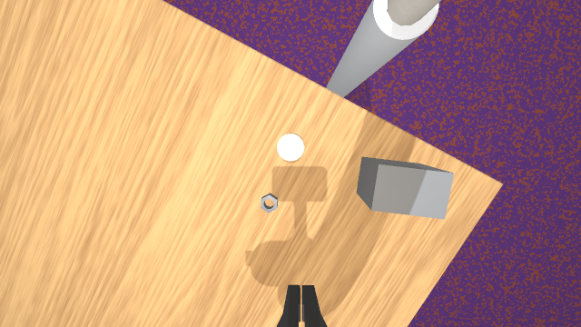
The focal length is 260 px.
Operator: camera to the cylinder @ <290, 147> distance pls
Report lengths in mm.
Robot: Roughly 367 millimeters.
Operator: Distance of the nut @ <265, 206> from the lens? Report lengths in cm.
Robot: Around 41.2 centimeters.
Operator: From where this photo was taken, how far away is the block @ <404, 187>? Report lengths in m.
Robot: The camera is 0.315 meters from the block @ <404, 187>.
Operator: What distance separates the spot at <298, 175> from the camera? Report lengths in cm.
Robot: I'd estimate 41.3 centimeters.
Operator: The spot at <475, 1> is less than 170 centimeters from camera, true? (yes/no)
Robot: yes
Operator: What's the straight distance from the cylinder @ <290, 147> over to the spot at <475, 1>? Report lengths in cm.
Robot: It comes to 115.9 centimeters.
